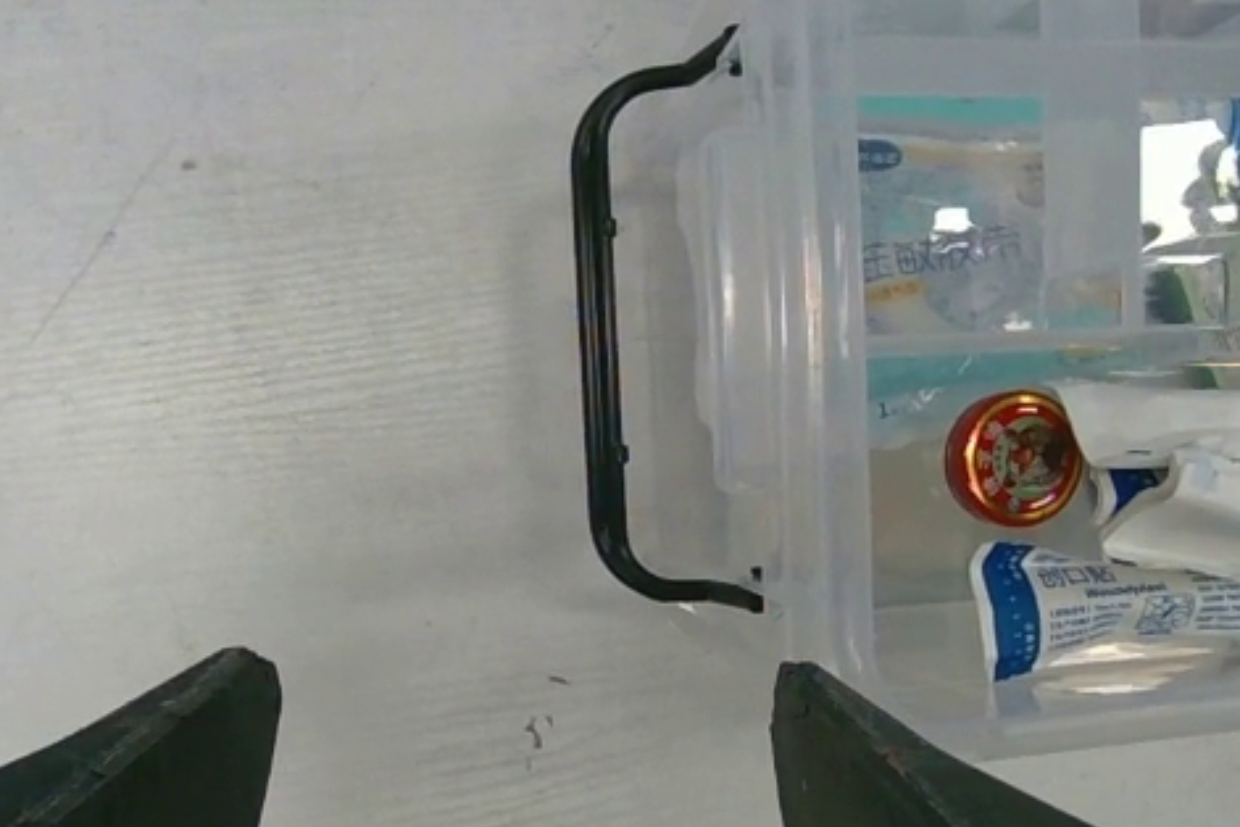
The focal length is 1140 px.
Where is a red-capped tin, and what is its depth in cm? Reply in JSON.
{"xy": [1009, 451], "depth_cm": 21.2}
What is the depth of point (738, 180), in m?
0.20
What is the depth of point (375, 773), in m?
0.31
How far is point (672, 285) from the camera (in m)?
0.31
